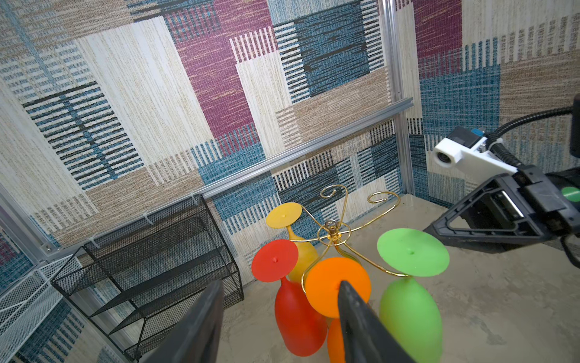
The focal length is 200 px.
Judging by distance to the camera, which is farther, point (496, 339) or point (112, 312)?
point (112, 312)

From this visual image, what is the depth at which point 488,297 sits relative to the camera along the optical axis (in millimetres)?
472

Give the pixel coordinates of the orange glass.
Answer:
[332,283]

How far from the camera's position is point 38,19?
0.434m

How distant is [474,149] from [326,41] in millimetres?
556

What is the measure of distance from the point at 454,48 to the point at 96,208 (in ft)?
3.570

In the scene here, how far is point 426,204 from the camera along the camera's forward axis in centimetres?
80.1

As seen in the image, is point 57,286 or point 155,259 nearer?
point 57,286

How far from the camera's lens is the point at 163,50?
0.517m

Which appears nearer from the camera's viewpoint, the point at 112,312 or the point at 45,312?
the point at 45,312

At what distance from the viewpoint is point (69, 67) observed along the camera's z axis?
0.468m

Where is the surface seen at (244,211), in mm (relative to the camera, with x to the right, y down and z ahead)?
(-120, 118, 714)

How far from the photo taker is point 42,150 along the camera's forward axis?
490mm

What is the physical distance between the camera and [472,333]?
42.7 centimetres

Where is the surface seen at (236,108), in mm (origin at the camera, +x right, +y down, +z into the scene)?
(-127, -188, 614)

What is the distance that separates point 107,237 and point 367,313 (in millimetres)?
687

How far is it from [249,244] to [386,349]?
0.724m

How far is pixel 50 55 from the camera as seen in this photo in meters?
0.453
